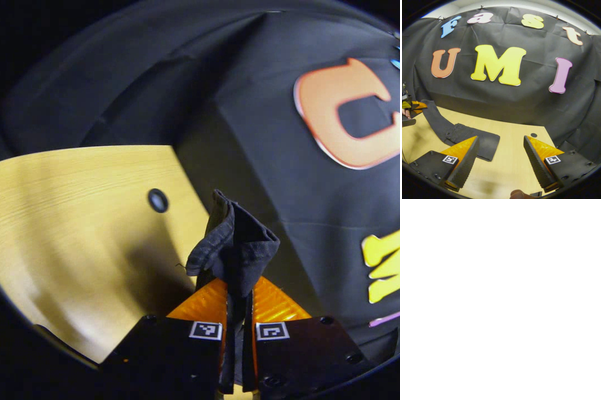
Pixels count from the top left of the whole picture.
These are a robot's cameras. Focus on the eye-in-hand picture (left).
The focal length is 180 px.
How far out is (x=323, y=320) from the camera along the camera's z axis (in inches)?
1.90

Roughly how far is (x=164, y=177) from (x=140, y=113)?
0.777ft

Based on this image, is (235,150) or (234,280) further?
(235,150)

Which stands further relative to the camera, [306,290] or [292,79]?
[306,290]

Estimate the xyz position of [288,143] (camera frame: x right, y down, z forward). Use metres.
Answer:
(0.163, -0.126, 0.295)

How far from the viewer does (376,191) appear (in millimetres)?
232

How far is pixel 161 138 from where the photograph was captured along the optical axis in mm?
470

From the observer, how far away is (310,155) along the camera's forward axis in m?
0.282

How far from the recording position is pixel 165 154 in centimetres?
44.3

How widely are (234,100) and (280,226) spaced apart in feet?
1.046

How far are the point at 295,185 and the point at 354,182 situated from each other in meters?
0.129

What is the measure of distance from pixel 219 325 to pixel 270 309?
0.034 metres

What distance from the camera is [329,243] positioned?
11.96 inches

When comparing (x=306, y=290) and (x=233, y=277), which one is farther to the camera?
(x=306, y=290)

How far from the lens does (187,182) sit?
45.5 centimetres

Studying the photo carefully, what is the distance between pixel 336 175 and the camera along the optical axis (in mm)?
268

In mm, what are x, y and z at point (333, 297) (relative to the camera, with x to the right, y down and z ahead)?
(350, 318, 320)

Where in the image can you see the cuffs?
[234,244]
